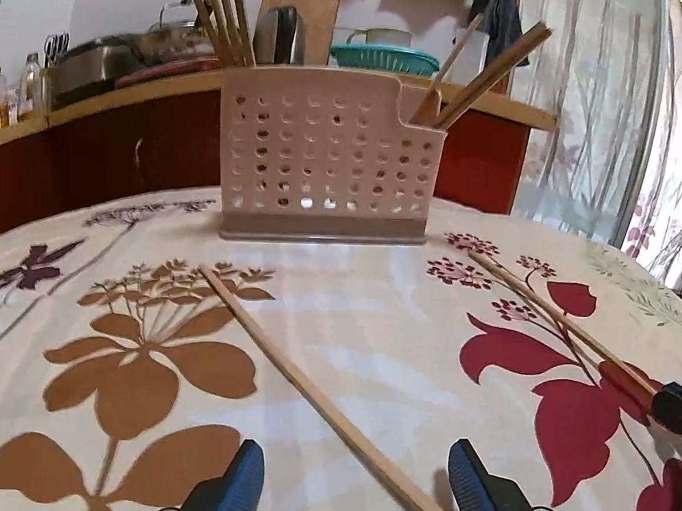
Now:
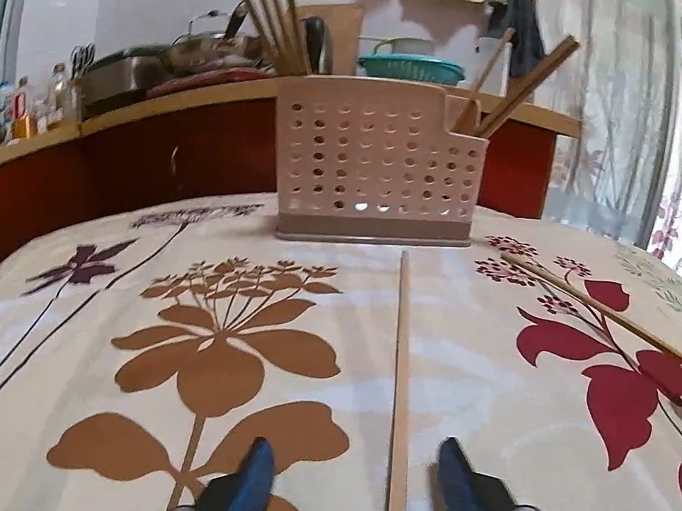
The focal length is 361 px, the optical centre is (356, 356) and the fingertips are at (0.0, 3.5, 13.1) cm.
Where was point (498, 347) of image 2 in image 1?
[437, 361]
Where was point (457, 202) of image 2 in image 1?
[411, 198]
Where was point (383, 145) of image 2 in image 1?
[331, 139]
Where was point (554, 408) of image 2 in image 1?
[494, 433]
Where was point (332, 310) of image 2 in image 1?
[260, 319]
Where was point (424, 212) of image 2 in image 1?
[375, 209]
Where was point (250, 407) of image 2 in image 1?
[160, 430]
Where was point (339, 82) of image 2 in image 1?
[285, 72]
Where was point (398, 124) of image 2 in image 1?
[346, 115]
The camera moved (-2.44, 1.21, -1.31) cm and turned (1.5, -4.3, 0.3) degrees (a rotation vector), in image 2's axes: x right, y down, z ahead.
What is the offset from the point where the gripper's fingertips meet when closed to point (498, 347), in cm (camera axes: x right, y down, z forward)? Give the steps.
Match in image 1: (437, 361)
Lens distortion: too large to triangulate
Estimated depth ≈ 19.1 cm
Right of the camera ≈ 7.9 cm
Down from the camera ≈ -0.5 cm
From the fingertips = (right, down, depth) − fingertips = (7.9, -0.5, 19.1) − (0.0, 3.5, 13.1) = (7.9, -4.0, 6.0) cm
If I closed now, would that point be between the fingertips? no
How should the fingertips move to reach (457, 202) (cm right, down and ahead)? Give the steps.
Match in image 1: (411, 198)
Lens distortion: too large to triangulate
Estimated depth ≈ 29.4 cm
Right of the camera ≈ 9.0 cm
Down from the camera ≈ -13.9 cm
From the fingertips = (right, down, depth) − fingertips = (9.0, -13.9, 29.4) − (0.0, 3.5, 13.1) = (9.0, -17.4, 16.3) cm
If I closed now, would that point be between the fingertips? no
